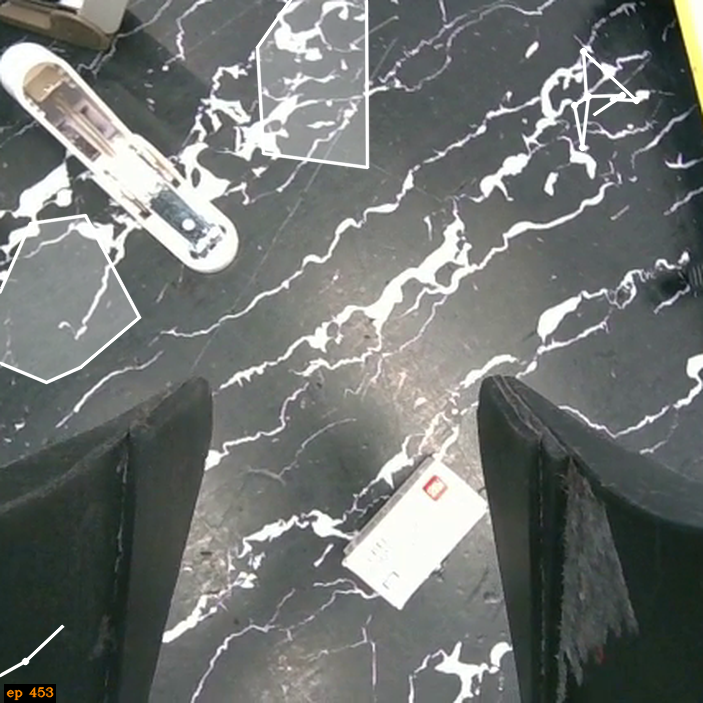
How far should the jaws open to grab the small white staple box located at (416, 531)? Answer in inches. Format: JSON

{"result_in": 1.3}

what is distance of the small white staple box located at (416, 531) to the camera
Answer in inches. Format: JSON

{"result_in": 10.3}

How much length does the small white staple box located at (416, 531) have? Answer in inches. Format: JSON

{"result_in": 2.3}

